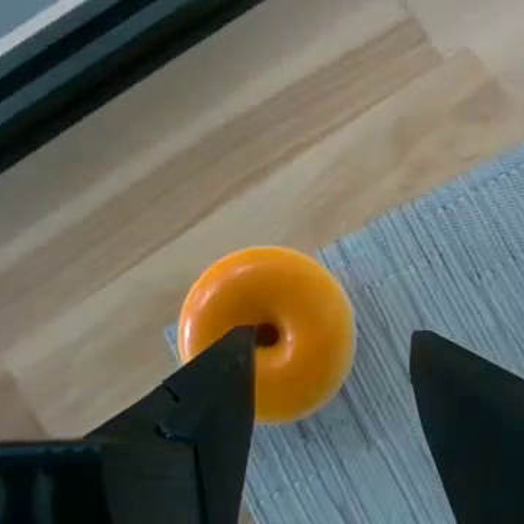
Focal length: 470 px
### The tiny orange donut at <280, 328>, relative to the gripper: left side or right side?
Left.

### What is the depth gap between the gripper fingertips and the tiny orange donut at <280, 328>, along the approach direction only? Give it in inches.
~0.9 inches.

